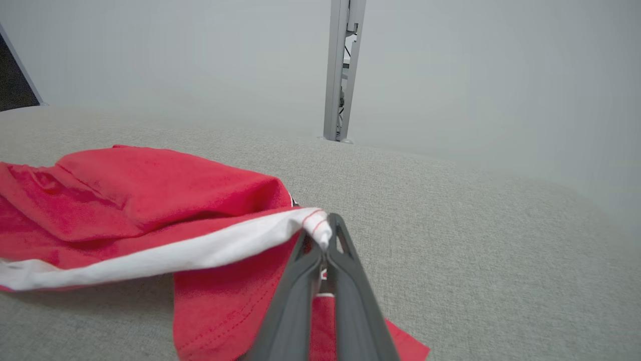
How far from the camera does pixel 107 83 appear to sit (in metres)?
0.709

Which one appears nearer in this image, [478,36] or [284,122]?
[478,36]

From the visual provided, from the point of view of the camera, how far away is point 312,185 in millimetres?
270

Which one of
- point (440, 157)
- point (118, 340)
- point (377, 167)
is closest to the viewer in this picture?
point (118, 340)

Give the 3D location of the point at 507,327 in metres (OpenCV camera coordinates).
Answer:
(0.129, 0.088, 0.164)

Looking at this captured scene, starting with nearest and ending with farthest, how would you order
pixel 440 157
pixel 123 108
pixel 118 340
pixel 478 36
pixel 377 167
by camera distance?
pixel 118 340
pixel 377 167
pixel 478 36
pixel 440 157
pixel 123 108

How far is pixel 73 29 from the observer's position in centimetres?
62.9

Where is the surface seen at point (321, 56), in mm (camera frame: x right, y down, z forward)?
(4, -332, 571)

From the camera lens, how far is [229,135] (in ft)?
1.196

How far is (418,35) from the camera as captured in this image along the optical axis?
0.508 m

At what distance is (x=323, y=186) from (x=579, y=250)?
263mm

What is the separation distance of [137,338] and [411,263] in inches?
7.53

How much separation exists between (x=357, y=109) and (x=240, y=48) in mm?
321

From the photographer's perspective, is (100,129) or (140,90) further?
(140,90)

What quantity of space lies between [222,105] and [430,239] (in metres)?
0.669

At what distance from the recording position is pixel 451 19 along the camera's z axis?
0.479 m

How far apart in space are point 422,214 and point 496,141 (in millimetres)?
504

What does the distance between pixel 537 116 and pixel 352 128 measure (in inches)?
16.73

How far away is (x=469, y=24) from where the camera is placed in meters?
0.476

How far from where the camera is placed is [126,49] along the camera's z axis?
641mm

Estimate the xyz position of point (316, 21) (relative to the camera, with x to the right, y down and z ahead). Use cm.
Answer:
(-0.6, -38.7, 53.1)

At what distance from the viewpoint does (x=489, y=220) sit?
25.2 centimetres

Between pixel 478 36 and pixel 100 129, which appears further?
pixel 478 36
